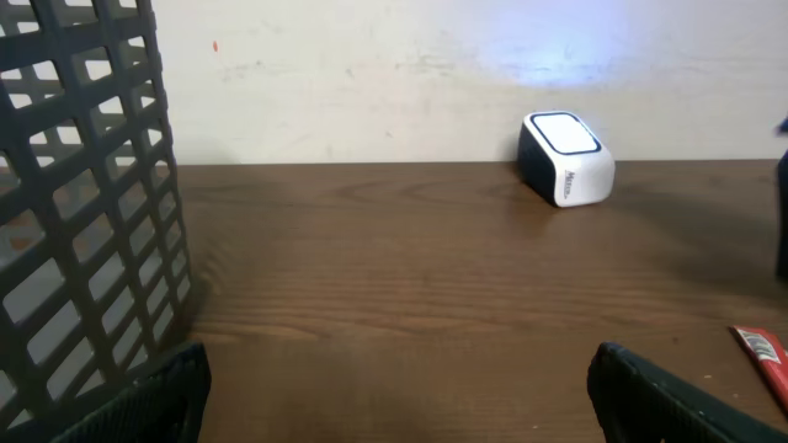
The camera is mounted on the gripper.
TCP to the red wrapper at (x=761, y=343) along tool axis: 171 millimetres
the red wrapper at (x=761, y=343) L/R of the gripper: Right
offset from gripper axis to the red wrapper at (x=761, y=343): 291 millimetres to the right, then 154 millimetres down
